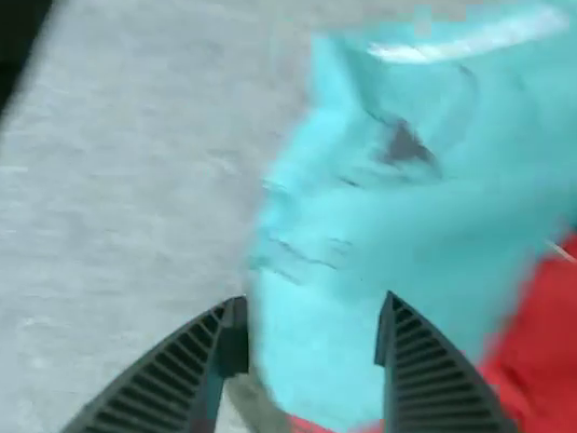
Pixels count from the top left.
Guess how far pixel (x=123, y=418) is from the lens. 3.3 inches.
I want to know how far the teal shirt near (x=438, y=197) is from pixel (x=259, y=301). 4.3 inches.
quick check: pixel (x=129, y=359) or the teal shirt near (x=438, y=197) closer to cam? The teal shirt near (x=438, y=197).
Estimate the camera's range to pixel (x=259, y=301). 10.5 inches.
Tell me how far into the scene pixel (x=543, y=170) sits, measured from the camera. 10.0 inches.
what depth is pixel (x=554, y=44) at 11.3 inches.
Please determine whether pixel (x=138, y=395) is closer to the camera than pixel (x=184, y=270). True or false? True.
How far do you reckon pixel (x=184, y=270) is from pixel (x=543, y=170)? 8.6 inches.
